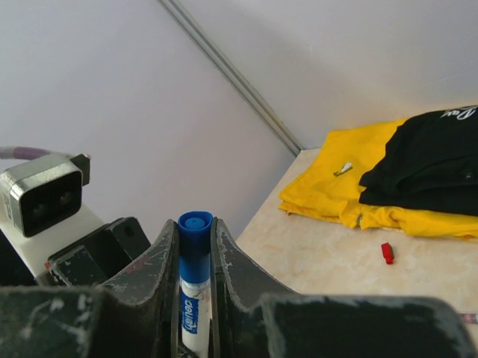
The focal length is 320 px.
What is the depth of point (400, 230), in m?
0.50
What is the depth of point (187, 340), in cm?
17.1
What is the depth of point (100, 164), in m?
0.77
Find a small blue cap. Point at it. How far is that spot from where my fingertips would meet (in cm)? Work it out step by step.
Where the fingertips would meet: at (198, 225), depth: about 14.9 cm
Small blue cap: at (194, 220), depth: about 14.0 cm
Ahead = object depth - fingertip depth = 14.0 - 14.9 = -0.9 cm
Right of the fingertips: about -0.1 cm
Down from the fingertips: about -0.3 cm
Total distance = sqrt(ahead^2 + right^2 + down^2) = sqrt((-0.9)^2 + (-0.1)^2 + (-0.3)^2) = 1.0 cm
